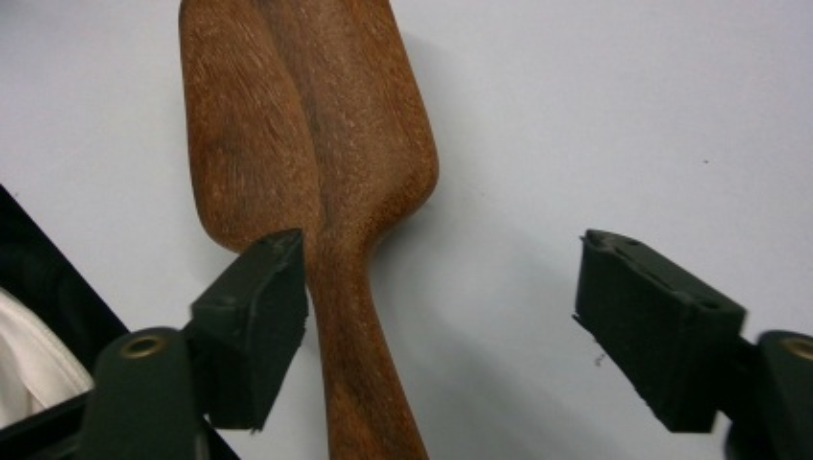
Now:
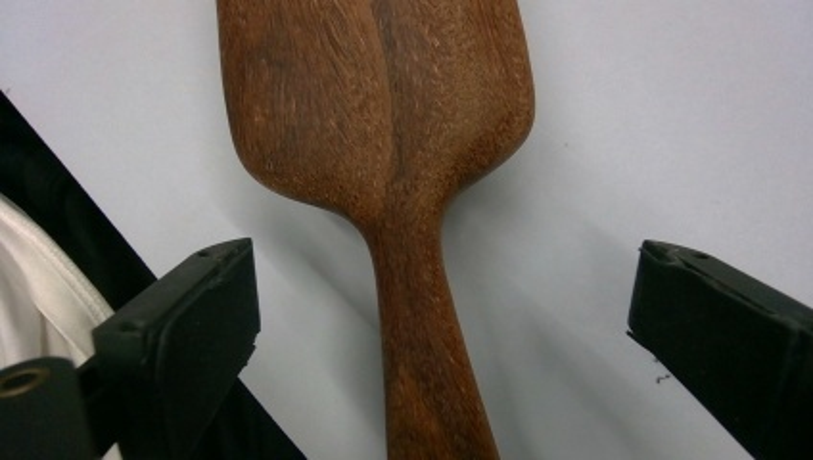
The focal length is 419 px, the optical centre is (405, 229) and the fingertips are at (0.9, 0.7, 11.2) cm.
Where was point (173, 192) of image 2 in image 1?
[153, 266]
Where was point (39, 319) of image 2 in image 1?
[26, 396]
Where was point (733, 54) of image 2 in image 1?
[612, 111]
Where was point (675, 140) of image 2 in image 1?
[573, 182]
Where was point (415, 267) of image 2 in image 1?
[344, 299]
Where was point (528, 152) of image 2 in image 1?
[448, 203]
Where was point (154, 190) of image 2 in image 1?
[137, 266]
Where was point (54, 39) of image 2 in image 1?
[58, 150]
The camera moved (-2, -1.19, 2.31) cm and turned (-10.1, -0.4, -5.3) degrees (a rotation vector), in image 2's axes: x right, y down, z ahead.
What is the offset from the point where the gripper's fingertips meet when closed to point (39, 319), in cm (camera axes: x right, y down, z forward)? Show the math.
Same point in image 1: (26, 396)
Lens distortion: small
Corrected for the turn = (26, 396) rotated by (10.1, 0.4, 5.3) degrees = (38, 282)
Parallax in y = 282 − 319 = -37 px
Pixels from centre = 282 − 229 = 53 px
Depth = (focal length × move down − pixels from centre × move ahead) ÷ parallax = (419 × (-1.19) − 53 × 2.31) ÷ (-37) = (-498.61 − 122.43) ÷ (-37) = -621.04 ÷ (-37) = 16.8 cm
Right of the camera ≈ -14.9 cm
Down from the camera ≈ 3.7 cm
From the fingertips = (right, down, depth) − fingertips = (-14.9, 3.7, 16.8) − (0.9, 0.7, 11.2) = (-15.8, 3.0, 5.6) cm
Between the fingers? no
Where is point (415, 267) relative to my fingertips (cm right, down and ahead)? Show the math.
Same point in image 1: (344, 299)
Lens distortion: small
Corrected for the turn = (344, 299) rotated by (10.1, 0.4, 5.3) degrees = (345, 219)
Parallax in x = 345 − 415 = -70 px
Pixels from centre = 345 − 405 = -60 px
Depth = (focal length × move right − pixels from centre × move ahead) ÷ parallax = (419 × (-2) − (-60) × 2.31) ÷ (-70) = (-838 − (-138.6)) ÷ (-70) = -699.4 ÷ (-70) = 10.0 cm
Right of the camera = (x − centre x) × depth ÷ focal length = (415 − 405) × 10.0 ÷ 419 = 0.2 cm
Down from the camera = (y − centre y) × depth ÷ focal length = (267 − 229) × 10.0 ÷ 419 = 0.9 cm
From the fingertips = (right, down, depth) − fingertips = (0.2, 0.9, 10.0) − (0.9, 0.7, 11.2) = (-0.7, 0.2, -1.2) cm
Between the fingers? yes
